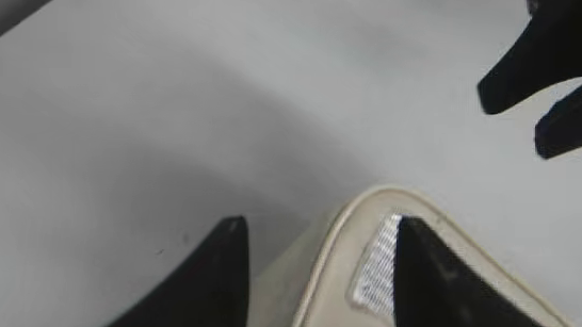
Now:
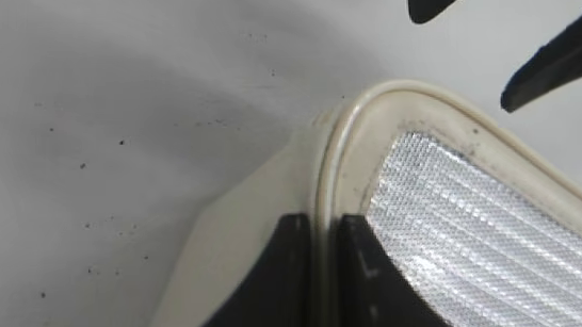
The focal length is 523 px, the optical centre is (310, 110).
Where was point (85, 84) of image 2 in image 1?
[149, 180]
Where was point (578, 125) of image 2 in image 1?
[552, 235]
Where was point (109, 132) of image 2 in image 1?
[162, 216]
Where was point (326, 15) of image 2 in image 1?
[333, 136]
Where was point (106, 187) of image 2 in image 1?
[155, 257]
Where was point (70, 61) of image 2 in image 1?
[140, 163]
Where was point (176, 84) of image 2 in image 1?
[214, 183]
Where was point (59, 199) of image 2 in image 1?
[121, 263]
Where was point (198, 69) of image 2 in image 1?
[232, 173]
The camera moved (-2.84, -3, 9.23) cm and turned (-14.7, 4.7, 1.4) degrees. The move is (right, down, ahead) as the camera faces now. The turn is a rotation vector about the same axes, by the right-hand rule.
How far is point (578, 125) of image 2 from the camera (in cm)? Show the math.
Match in image 1: (552, 235)
Lens distortion: small
With the camera's turn undone = (552, 235) rotated by (14.7, -4.7, -1.4) degrees = (497, 92)
Shift in x = 497 - 578 = -81 px
Pixels from centre = 497 - 310 = 187 px
Depth = (focal length * move right - pixels from centre * move ahead) / shift = (523 * (-2.84) - 187 * 9.23) / (-81) = (-1485.32 - 1726.01) / (-81) = -3211.33 / (-81) = 39.6 cm
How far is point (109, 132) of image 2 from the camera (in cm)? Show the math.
Match in image 1: (162, 216)
Lens distortion: small
With the camera's turn undone = (162, 216) rotated by (14.7, -4.7, -1.4) degrees = (119, 85)
Shift in y = 85 - 132 = -47 px
Pixels from centre = 85 - 110 = -25 px
Depth = (focal length * move down - pixels from centre * move ahead) / shift = (523 * (-3) - (-25) * 9.23) / (-47) = (-1569 - (-230.75)) / (-47) = -1338.25 / (-47) = 28.5 cm
